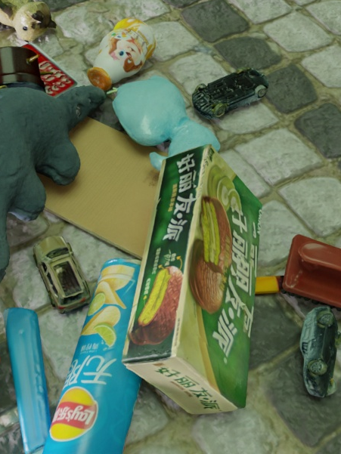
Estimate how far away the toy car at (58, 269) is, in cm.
72.6
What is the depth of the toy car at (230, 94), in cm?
89.1
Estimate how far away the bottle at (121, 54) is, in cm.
91.0
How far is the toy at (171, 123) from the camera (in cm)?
84.4
